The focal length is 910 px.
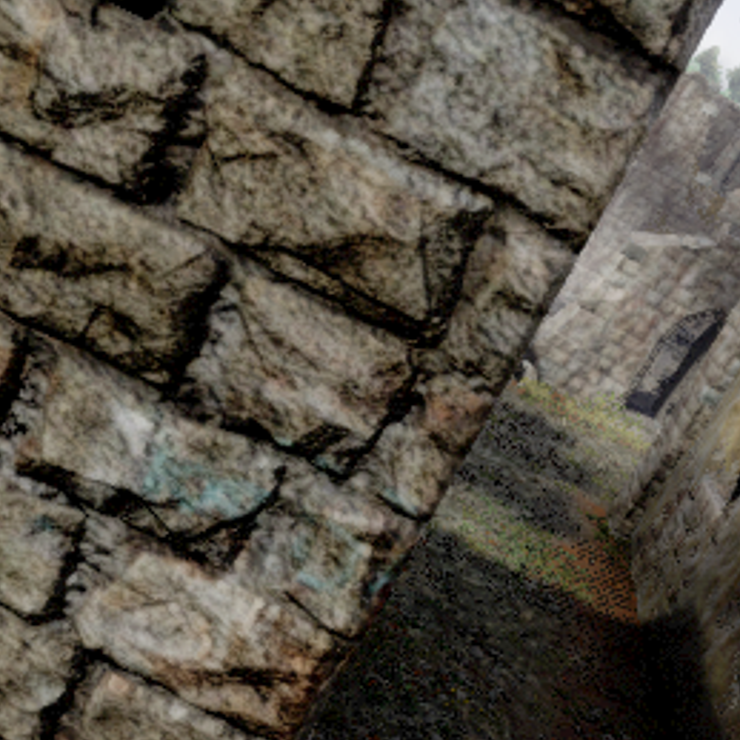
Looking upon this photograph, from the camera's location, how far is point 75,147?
1765 millimetres

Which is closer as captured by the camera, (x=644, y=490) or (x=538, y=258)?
(x=538, y=258)

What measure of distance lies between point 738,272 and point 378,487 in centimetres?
2606

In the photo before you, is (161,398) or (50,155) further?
(161,398)

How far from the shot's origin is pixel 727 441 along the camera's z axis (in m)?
16.2

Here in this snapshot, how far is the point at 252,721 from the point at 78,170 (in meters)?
1.26

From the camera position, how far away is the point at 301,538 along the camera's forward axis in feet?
6.40

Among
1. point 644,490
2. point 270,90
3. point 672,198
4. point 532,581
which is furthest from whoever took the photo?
point 672,198

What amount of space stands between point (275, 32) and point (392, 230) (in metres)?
0.41

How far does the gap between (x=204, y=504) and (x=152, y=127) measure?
2.54 ft

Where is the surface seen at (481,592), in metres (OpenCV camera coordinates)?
(1.69, 3.34, 13.58)

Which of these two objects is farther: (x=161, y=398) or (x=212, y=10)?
(x=161, y=398)

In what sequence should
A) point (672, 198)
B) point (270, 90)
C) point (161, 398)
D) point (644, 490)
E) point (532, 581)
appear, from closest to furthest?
point (270, 90)
point (161, 398)
point (532, 581)
point (644, 490)
point (672, 198)

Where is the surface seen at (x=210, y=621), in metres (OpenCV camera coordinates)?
(-0.35, 0.56, 2.04)

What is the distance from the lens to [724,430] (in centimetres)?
1633

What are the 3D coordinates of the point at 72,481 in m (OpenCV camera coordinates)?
(-0.63, 0.24, 1.98)

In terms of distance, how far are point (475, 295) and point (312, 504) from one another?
1.84 feet

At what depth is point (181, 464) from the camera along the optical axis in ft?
6.35

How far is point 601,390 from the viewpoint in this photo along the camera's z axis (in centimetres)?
2717

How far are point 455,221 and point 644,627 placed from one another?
14617mm

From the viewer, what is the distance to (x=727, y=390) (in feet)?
56.2

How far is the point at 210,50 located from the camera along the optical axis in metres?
1.68

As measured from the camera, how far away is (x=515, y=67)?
5.35ft
